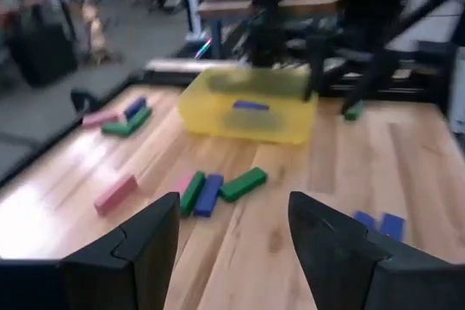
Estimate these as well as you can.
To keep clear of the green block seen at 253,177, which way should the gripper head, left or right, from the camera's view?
left
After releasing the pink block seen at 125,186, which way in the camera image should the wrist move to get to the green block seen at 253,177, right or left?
right
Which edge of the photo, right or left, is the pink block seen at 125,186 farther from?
right
